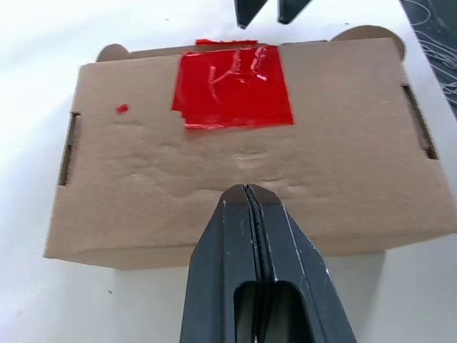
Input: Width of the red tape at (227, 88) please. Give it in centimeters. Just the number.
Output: 4.7
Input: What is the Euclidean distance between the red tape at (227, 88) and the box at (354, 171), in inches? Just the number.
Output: 2.4
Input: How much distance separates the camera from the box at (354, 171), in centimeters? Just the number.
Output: 10.5
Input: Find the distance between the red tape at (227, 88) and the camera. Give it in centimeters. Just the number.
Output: 12.2
